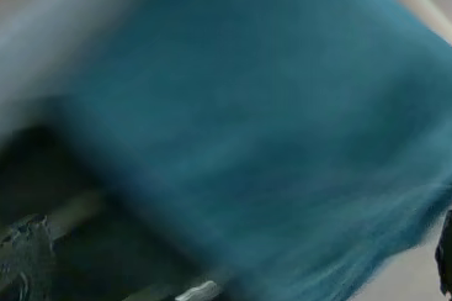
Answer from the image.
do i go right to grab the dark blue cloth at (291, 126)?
yes
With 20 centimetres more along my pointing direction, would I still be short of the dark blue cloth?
no
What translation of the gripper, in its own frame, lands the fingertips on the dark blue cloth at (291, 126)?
right: 2.4 centimetres, down: 4.5 centimetres and forward: 12.5 centimetres
